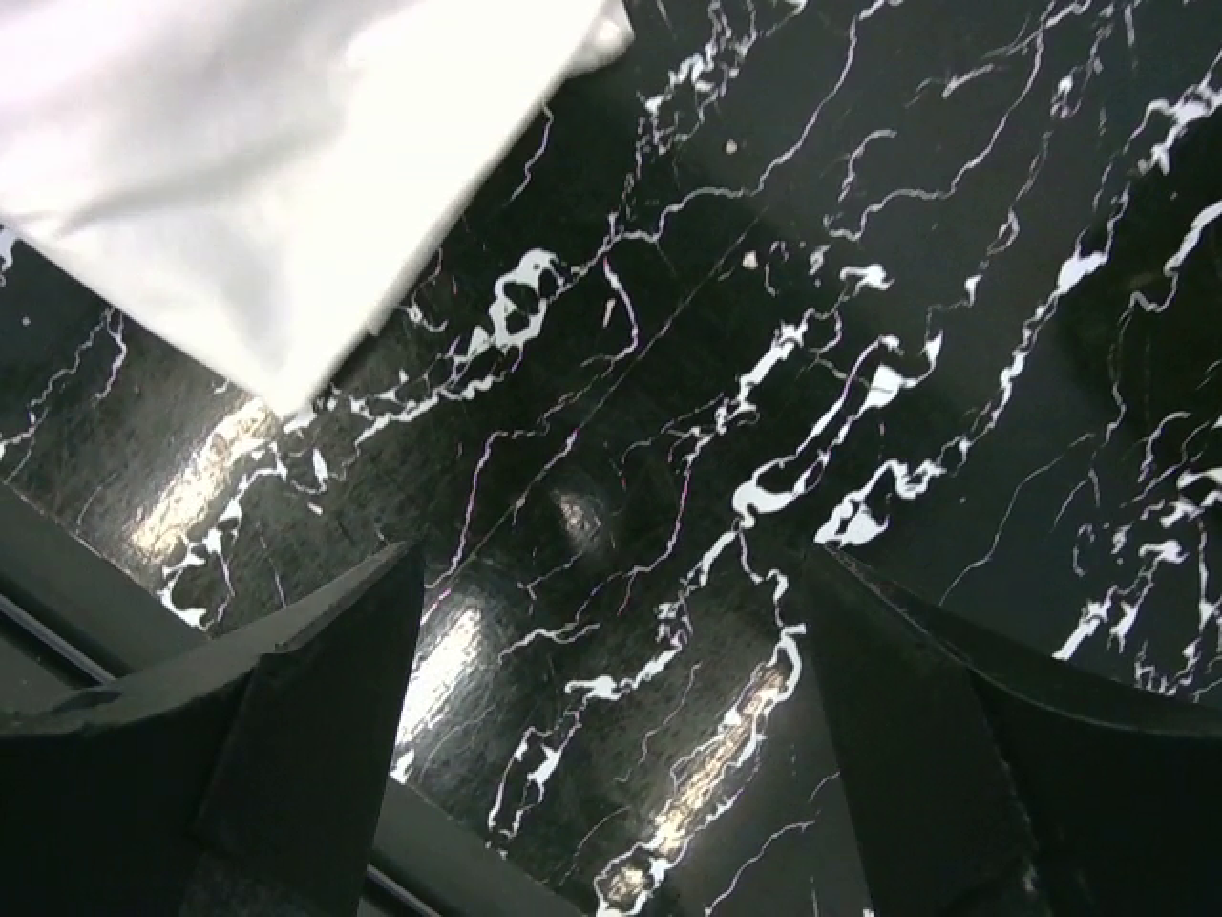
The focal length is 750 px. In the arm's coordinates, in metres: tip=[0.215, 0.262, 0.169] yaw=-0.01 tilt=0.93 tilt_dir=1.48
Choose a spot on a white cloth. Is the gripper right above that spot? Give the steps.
White cloth: at (249, 170)
Spot straight below the gripper: (570, 534)
Error right in the image: about -0.116 m
Error up in the image: about 0.131 m
Image right, in the arm's axes = (cos(yaw), sin(yaw)) = (cos(-0.01), sin(-0.01)) = (1.000, -0.010)
Image up, in the arm's axes = (-sin(yaw), cos(yaw)) = (0.010, 1.000)
Move = error right * image right + error up * image up = -0.116 * (1.000, -0.010) + 0.131 * (0.010, 1.000) = (-0.115, 0.132) m
Goal = tip + move = (0.215, 0.262) + (-0.115, 0.132) = (0.100, 0.394) m
Length of the move = sqrt((-0.115)^2 + 0.132^2) = 0.175 m
Lined up (within 0.02 m)? 0.175 >= 0.02, so no
